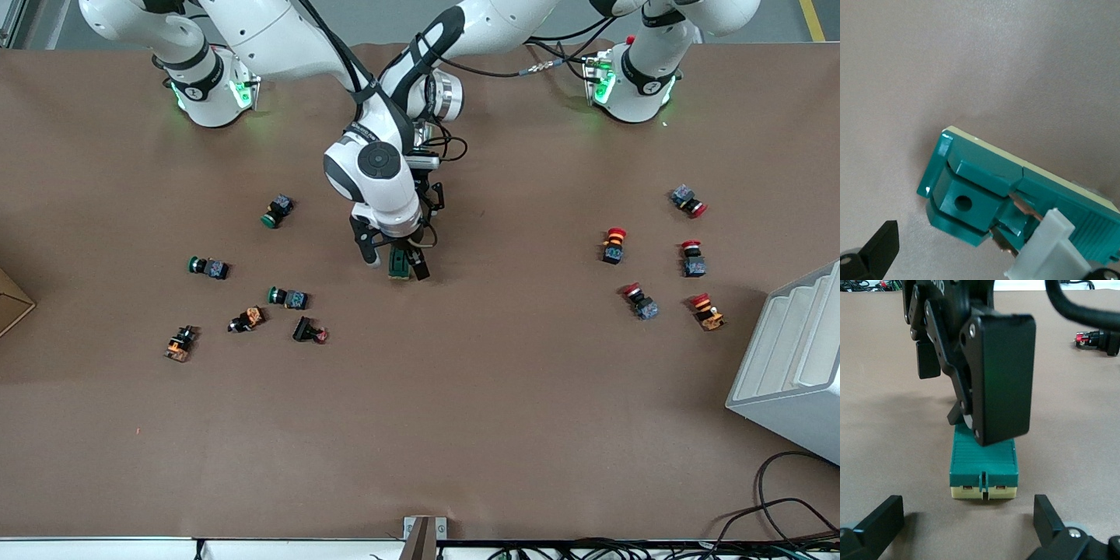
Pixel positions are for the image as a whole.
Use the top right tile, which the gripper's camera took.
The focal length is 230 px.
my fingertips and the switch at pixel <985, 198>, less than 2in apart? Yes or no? No.
